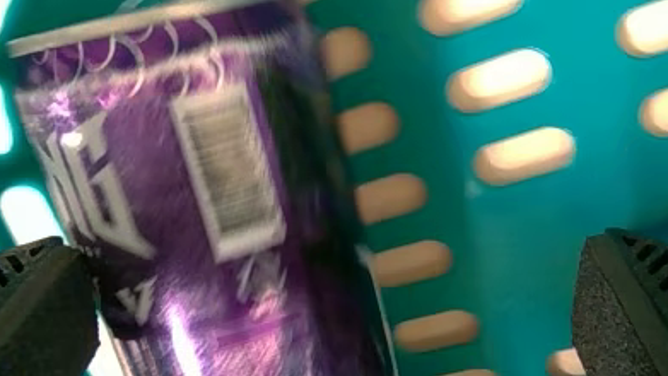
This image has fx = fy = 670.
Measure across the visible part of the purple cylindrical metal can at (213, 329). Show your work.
Actual size ≈ 5.1 cm
Edge pixels: (119, 353), (375, 290)
Size in the image = √((375 - 119)² + (353 - 290)²) = 264 px
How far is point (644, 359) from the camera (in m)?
0.09
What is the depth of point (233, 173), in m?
0.11
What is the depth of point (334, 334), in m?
0.13
